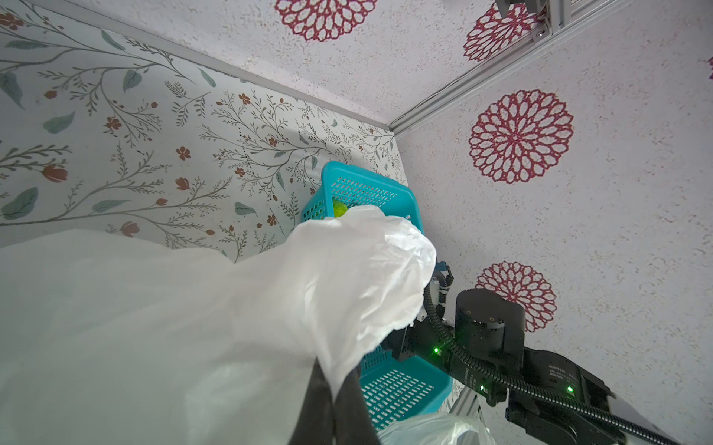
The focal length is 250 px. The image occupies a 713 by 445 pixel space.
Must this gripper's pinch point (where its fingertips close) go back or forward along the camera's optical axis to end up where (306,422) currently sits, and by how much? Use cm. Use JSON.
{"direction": "back", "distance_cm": 2.8}

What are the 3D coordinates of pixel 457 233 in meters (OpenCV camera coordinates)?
(0.350, 0.035, 0.732)

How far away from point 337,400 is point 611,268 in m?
0.725

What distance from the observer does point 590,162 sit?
1.742 feet

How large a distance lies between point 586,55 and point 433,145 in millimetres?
350

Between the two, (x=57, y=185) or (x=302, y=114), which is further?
(x=302, y=114)

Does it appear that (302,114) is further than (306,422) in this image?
Yes

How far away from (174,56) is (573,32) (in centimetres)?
76.4

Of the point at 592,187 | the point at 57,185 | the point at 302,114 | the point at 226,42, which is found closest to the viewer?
the point at 57,185

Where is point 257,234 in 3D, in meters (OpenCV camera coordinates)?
(-0.116, 0.019, 0.358)

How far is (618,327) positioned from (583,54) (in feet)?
1.767

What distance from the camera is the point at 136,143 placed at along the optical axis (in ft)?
0.928

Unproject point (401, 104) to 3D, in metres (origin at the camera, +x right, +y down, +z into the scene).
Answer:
(0.180, -0.312, 0.712)

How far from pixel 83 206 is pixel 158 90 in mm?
159

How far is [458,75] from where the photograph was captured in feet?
2.166

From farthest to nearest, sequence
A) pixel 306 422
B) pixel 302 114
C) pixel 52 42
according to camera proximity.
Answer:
pixel 302 114 → pixel 52 42 → pixel 306 422

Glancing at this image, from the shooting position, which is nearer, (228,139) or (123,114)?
(123,114)

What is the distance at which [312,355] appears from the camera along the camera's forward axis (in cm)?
9.9

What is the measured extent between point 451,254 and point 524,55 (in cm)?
49.4

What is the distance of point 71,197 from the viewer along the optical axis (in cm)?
23.6

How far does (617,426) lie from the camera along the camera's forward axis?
0.717 feet

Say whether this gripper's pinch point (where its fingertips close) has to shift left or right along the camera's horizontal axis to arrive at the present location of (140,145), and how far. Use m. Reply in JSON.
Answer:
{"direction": "left", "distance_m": 0.225}

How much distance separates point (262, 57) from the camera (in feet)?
1.442

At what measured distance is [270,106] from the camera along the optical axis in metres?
0.434

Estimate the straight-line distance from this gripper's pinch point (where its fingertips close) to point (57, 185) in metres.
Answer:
0.304

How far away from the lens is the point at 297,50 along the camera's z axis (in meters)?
0.453

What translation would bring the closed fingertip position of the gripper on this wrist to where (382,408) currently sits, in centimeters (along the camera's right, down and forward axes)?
(6.2, 19.0, 24.8)
